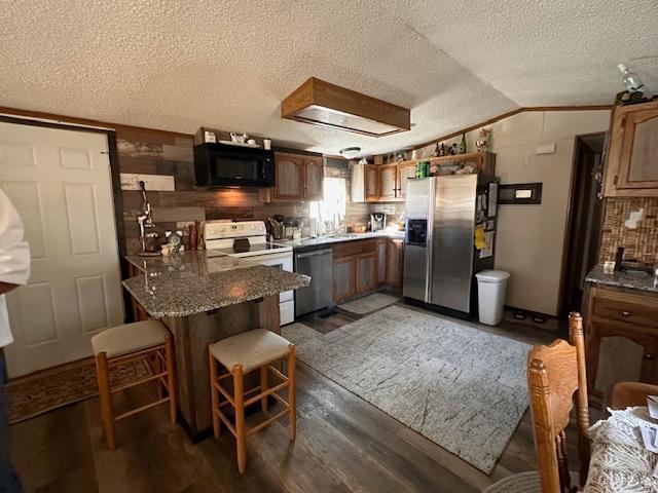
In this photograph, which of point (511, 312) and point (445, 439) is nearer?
point (445, 439)

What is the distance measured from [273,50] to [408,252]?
115 inches

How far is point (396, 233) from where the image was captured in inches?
187

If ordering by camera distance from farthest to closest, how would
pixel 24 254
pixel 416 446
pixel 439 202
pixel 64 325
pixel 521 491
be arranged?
pixel 439 202, pixel 64 325, pixel 416 446, pixel 521 491, pixel 24 254

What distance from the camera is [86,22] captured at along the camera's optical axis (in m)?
1.65

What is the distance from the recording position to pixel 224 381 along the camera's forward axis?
1936 mm

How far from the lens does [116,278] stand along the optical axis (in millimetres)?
2920

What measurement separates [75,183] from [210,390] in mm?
2205

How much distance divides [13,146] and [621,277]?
4598 millimetres

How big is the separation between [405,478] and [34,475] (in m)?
1.96

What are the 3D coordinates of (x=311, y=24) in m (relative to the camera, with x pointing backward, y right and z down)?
(-1.86, -0.11, -1.38)

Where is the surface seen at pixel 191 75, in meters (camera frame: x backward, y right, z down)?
(-2.22, -1.01, -1.26)

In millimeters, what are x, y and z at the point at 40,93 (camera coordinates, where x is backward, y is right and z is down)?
(-2184, -2090, -1106)

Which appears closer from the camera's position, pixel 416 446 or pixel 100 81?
pixel 416 446

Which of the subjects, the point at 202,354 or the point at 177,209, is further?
the point at 177,209

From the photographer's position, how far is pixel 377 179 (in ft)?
16.5

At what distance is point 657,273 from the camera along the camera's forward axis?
2.07 m

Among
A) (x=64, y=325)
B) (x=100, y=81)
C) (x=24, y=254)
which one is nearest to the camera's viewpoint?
(x=24, y=254)

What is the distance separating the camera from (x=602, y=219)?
2471 mm

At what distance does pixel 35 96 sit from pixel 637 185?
4.28 metres

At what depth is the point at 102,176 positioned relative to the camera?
2.75 meters

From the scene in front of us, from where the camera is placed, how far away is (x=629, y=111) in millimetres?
2031

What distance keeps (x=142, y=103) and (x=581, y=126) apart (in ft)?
14.3
